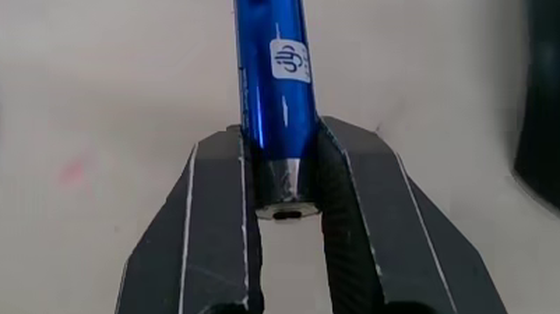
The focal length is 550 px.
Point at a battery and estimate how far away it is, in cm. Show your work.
Position in the image: (280, 122)
Endpoints: (241, 93), (312, 88)
Apparent size = sqrt((312 - 241)^2 + (93 - 88)^2) = 71 px
Physical size: about 1.3 cm
Distance = focal length * physical size / apparent size = 550 * 1.3 / 71 = 10.1 cm
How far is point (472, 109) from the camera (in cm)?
14.3
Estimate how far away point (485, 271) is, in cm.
6.2
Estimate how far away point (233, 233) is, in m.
0.065
